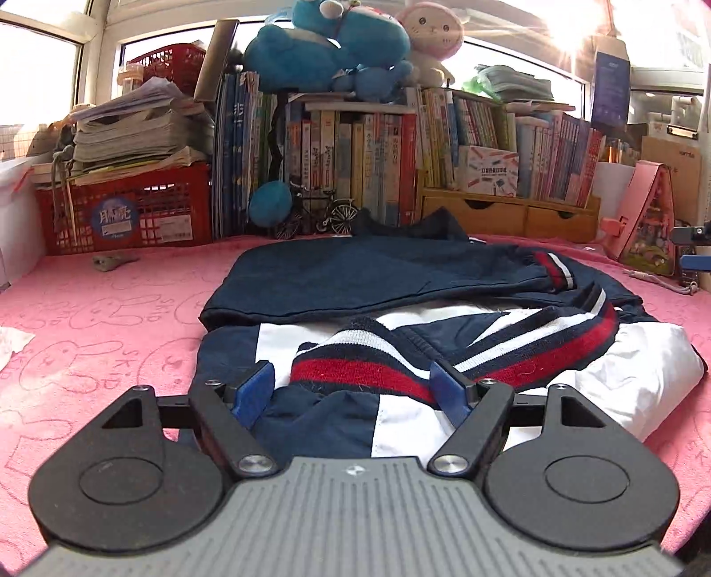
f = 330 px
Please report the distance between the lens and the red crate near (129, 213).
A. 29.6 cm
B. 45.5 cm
B
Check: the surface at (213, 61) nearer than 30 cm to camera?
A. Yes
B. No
B
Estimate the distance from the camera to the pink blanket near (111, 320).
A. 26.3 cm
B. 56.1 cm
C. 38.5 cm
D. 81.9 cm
A
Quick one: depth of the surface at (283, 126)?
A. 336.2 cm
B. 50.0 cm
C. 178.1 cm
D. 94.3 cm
B
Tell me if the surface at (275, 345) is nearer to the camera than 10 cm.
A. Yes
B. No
B
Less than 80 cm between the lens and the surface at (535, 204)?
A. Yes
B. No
A
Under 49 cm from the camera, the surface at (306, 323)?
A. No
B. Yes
B
